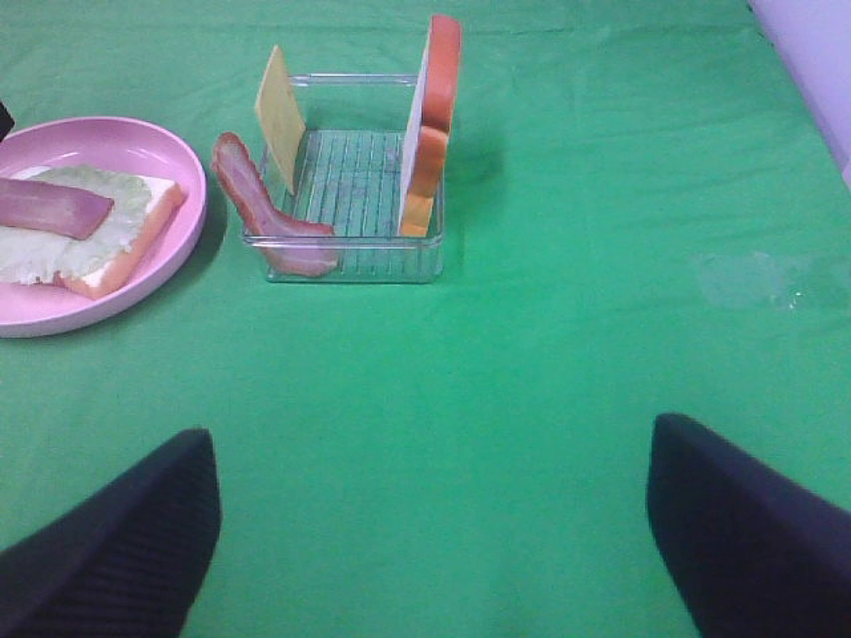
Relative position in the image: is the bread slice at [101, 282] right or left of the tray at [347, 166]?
left

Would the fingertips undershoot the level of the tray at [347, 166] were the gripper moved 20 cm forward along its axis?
yes

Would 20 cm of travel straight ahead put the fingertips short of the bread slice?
yes

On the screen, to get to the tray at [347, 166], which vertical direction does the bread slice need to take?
up

